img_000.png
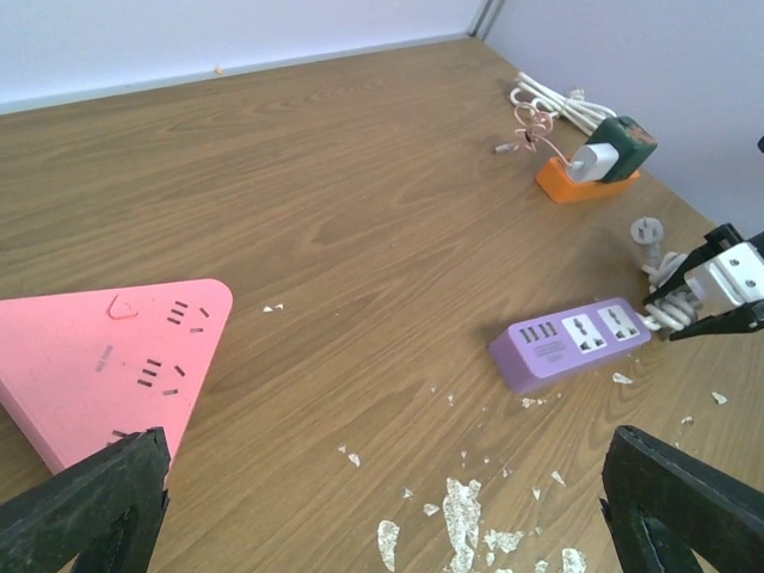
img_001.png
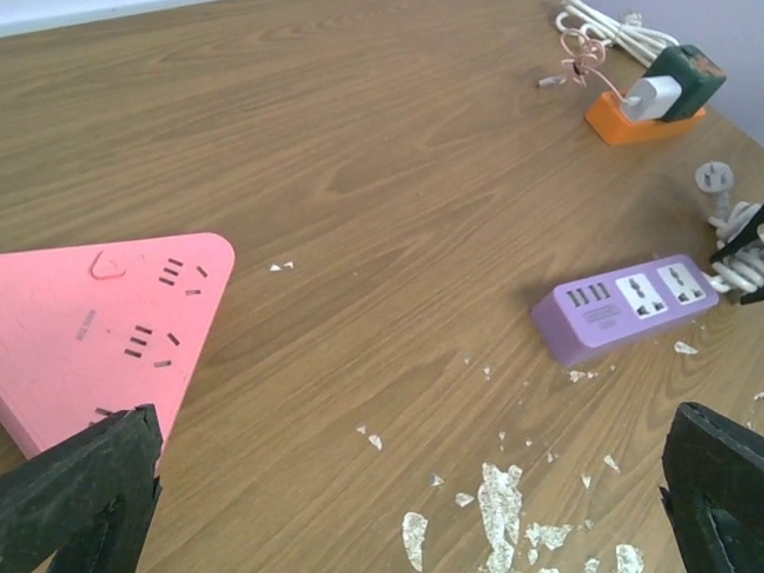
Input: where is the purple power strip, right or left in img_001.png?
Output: Right
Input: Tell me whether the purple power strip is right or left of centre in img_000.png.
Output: Right
